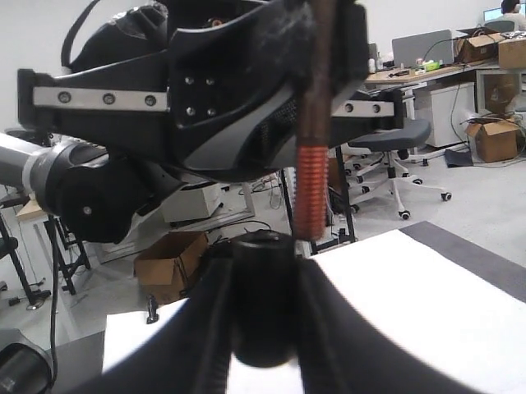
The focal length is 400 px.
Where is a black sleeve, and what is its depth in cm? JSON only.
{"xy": [263, 300], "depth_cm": 10.4}
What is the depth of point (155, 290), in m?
2.265
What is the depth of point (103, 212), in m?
0.268
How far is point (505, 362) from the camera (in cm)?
48.1
